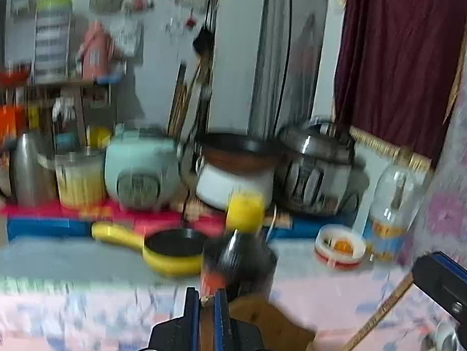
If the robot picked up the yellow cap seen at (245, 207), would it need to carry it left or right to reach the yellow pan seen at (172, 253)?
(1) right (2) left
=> 2
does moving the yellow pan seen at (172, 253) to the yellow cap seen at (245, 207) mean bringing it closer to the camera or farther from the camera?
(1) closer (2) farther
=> 1
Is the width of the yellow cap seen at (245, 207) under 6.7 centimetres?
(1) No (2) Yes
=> 2
